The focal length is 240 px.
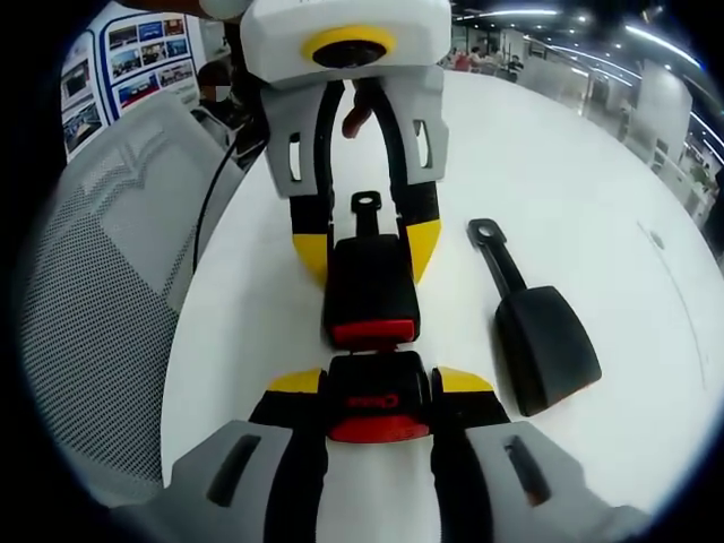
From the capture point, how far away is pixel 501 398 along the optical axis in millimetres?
111

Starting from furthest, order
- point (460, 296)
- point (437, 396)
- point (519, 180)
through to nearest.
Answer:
1. point (519, 180)
2. point (460, 296)
3. point (437, 396)

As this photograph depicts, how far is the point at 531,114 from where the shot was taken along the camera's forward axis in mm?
486

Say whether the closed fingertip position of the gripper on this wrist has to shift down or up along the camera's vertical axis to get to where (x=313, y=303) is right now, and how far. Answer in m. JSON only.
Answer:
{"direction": "up", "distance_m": 0.035}

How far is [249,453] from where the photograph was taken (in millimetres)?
47

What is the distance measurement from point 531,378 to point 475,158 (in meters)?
0.284

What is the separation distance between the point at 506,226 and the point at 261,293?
22.2 centimetres

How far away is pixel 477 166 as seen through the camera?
267mm

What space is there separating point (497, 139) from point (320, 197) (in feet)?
1.213

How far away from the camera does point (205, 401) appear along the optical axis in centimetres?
11.9

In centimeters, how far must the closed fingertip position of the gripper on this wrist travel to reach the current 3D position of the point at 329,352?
3.4

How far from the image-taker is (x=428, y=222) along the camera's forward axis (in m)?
0.137

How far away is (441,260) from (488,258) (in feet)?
0.129

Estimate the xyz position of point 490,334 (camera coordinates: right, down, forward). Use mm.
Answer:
(79, 45, 138)

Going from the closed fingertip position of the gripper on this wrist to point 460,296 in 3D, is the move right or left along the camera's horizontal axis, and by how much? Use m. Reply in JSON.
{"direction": "right", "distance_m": 0.060}

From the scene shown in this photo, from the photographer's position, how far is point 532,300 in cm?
12.5

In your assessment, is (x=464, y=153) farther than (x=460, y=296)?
Yes

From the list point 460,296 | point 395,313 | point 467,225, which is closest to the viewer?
point 395,313

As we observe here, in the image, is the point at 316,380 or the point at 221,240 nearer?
the point at 316,380

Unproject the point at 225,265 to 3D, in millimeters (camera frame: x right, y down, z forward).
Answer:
(-136, -1, 197)

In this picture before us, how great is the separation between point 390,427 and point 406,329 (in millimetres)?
51

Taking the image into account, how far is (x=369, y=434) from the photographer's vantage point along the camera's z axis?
0.090 m

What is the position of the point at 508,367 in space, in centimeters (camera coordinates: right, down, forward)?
(8.7, 6.3, 12.2)

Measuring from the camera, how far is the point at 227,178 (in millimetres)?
274

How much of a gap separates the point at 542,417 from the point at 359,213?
219 millimetres

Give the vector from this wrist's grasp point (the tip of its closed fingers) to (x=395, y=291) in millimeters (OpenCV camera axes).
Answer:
(10, -48, 6)

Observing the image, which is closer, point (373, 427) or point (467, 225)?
point (373, 427)
